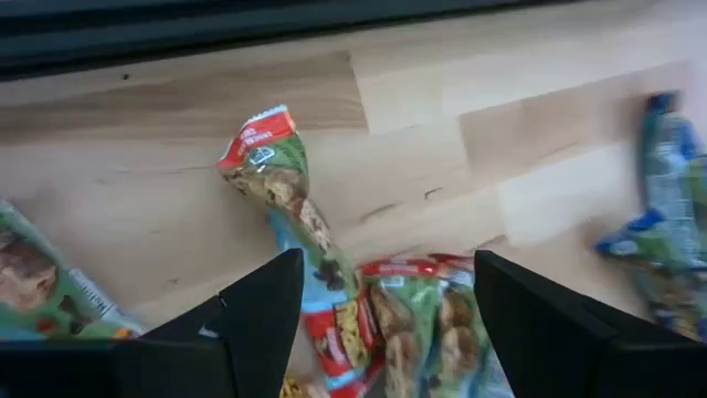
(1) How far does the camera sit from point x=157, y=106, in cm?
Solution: About 14.8 cm.
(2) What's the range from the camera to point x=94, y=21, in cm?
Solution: About 12.9 cm.
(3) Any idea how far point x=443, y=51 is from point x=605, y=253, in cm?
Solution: About 16.8 cm.
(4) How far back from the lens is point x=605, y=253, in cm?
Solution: About 23.1 cm.
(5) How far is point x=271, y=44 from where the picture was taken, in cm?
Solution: About 16.4 cm.
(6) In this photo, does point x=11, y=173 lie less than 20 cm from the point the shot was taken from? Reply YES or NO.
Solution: YES.
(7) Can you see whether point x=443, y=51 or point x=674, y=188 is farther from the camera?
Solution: Point x=674, y=188.
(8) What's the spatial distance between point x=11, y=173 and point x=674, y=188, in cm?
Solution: About 36.0 cm.
